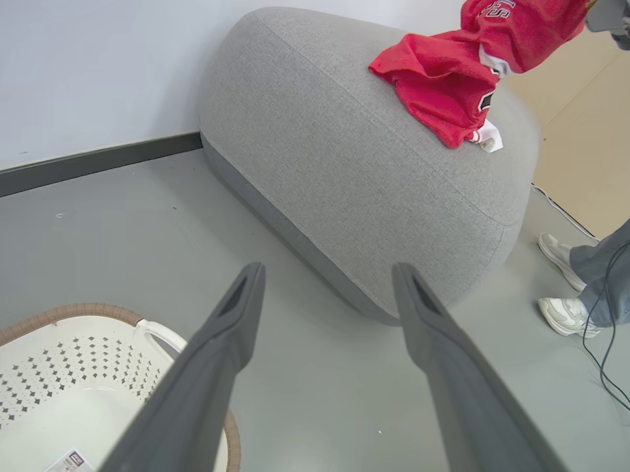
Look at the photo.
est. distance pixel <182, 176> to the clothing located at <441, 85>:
501 mm
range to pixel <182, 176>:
656 mm
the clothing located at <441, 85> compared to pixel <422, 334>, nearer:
Pixel <422, 334>
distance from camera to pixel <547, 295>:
992 mm
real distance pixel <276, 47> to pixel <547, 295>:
1070 mm
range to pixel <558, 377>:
763 mm
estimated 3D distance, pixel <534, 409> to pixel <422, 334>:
814 mm
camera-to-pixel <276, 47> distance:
450 mm
